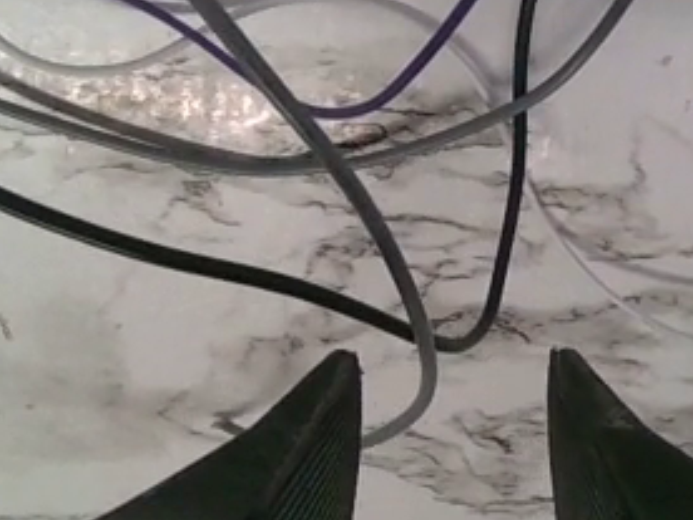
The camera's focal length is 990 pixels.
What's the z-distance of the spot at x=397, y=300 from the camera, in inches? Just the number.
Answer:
8.8
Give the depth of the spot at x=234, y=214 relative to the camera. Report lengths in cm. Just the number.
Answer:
20.9
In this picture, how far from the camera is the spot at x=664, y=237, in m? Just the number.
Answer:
0.211
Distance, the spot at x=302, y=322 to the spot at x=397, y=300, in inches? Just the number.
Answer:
0.9
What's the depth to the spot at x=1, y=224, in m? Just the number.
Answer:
0.211
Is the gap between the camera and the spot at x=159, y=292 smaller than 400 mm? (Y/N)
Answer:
Y.
